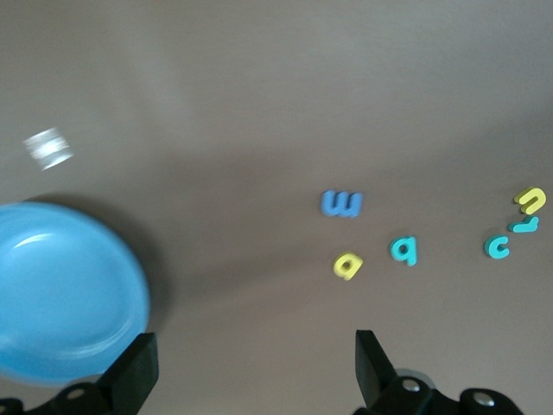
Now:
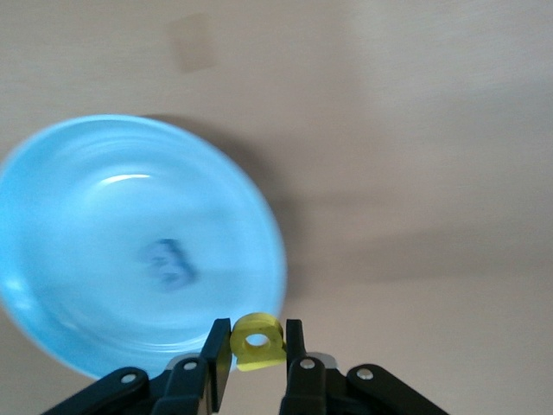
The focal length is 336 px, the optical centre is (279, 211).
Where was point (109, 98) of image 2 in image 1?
[3, 193]
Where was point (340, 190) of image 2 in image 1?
[170, 221]
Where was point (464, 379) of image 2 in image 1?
[300, 328]
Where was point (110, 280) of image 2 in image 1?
[36, 312]
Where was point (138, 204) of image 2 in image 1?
[41, 257]
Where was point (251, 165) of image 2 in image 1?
[108, 217]
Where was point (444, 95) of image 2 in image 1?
[215, 149]
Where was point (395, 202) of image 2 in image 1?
[208, 221]
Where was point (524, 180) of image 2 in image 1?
[285, 190]
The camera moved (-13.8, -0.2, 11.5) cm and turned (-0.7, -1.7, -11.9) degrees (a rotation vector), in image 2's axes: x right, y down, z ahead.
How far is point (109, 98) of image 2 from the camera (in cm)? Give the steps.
In image 1: (3, 193)
Lens distortion: small
With the camera's turn undone = (3, 193) rotated by (0.7, 1.7, 11.9) degrees = (29, 135)
Disparity in x = 29 - 109 = -80 px
Pixels from centre = 29 - 279 = -250 px
Depth = (focal length × move right - pixels from centre × move ahead) / disparity = (336 × (-13.8) - (-250) × 11.5) / (-80) = (-4636.8 - (-2875)) / (-80) = -1761.8 / (-80) = 22.0 cm
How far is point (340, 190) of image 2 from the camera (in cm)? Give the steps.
In image 1: (170, 221)
Lens distortion: small
With the camera's turn undone = (170, 221) rotated by (0.7, 1.7, 11.9) degrees = (182, 195)
Disparity in x = 182 - 340 = -158 px
Pixels from centre = 182 - 279 = -97 px
Depth = (focal length × move right - pixels from centre × move ahead) / disparity = (336 × (-13.8) - (-97) × 11.5) / (-158) = (-4636.8 - (-1115.5)) / (-158) = -3521.3 / (-158) = 22.3 cm
